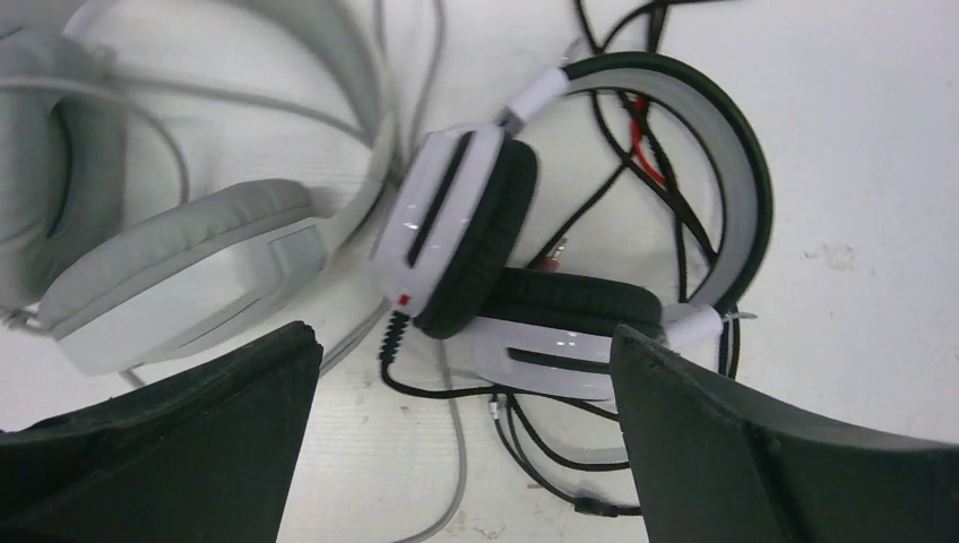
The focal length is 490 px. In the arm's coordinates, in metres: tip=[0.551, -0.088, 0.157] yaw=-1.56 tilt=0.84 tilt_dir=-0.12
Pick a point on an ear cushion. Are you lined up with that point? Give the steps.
Ear cushion: at (477, 263)
Going straight down, the gripper lands at: (447, 312)
Offset right in the picture ≈ 0.010 m
Offset up in the picture ≈ 0.021 m
Picture right, in the arm's axes = (cos(yaw), sin(yaw)) = (cos(-1.56), sin(-1.56)) = (0.011, -1.000)
Picture up, in the arm's axes = (-sin(yaw), cos(yaw)) = (1.000, 0.011)
Move = offset right × picture right + offset up × picture up = 0.010 × (0.011, -1.000) + 0.021 × (1.000, 0.011) = (0.021, -0.010) m
Goal = tip + move = (0.551, -0.088) + (0.021, -0.010) = (0.572, -0.098) m
Length of the move = √(0.021² + (-0.010)²) = 0.023 m
Lined up (within 0.02 m)? 0.023 ≥ 0.02, so no
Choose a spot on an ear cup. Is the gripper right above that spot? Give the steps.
Ear cup: at (580, 304)
Going straight down, the gripper lands at: (447, 312)
Offset right in the picture ≈ 0.053 m
Offset up in the picture ≈ 0.003 m
Picture right, in the arm's axes = (cos(yaw), sin(yaw)) = (cos(-1.56), sin(-1.56)) = (0.011, -1.000)
Picture up, in the arm's axes = (-sin(yaw), cos(yaw)) = (1.000, 0.011)
Move = offset right × picture right + offset up × picture up = 0.053 × (0.011, -1.000) + 0.003 × (1.000, 0.011) = (0.004, -0.053) m
Goal = tip + move = (0.551, -0.088) + (0.004, -0.053) = (0.555, -0.141) m
Length of the move = √(0.004² + (-0.053)²) = 0.053 m
Lined up (within 0.02 m)? 0.053 ≥ 0.02, so no
